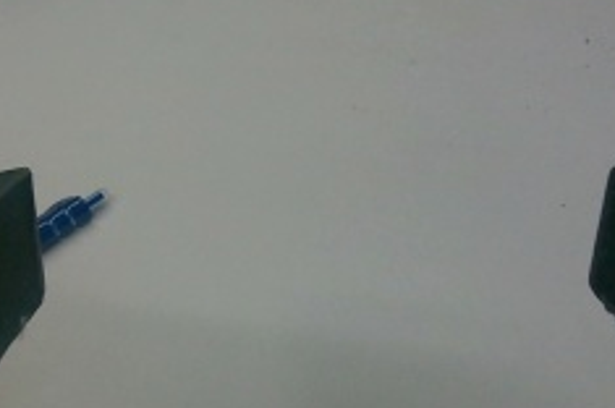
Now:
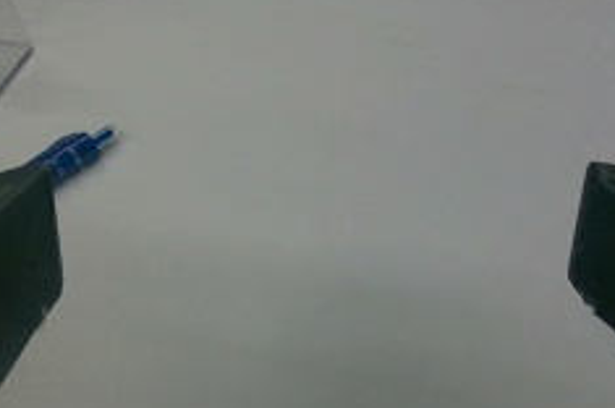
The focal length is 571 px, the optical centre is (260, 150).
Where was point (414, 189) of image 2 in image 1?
[372, 238]
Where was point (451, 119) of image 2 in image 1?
[403, 174]
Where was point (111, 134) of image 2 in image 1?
[102, 197]
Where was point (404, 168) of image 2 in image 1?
[362, 220]
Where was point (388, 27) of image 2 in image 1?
[348, 94]
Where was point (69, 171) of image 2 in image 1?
[63, 231]
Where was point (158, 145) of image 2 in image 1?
[144, 206]
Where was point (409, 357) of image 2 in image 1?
[368, 386]
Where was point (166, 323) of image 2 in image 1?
[153, 365]
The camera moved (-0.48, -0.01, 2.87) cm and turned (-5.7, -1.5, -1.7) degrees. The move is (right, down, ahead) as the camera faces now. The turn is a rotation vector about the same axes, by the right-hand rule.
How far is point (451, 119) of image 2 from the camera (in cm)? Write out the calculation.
Same point in image 1: (403, 174)
Lens distortion: small
Without the rotation = (403, 174) rotated by (5.7, 1.5, 1.7) degrees = (419, 122)
Shift in x = 419 - 451 = -32 px
Pixels from centre = 419 - 260 = 159 px
Depth = (focal length * move right - pixels from centre * move ahead) / shift = (571 * (-0.48) - 159 * 2.87) / (-32) = (-274.08 - 456.33) / (-32) = -730.41 / (-32) = 22.8 cm
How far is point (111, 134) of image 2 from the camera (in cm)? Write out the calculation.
Same point in image 1: (102, 197)
Lens distortion: small
Without the rotation = (102, 197) rotated by (5.7, 1.5, 1.7) degrees = (118, 136)
Shift in x = 118 - 111 = 7 px, too small to triangulate
Depth: about 22.6 cm
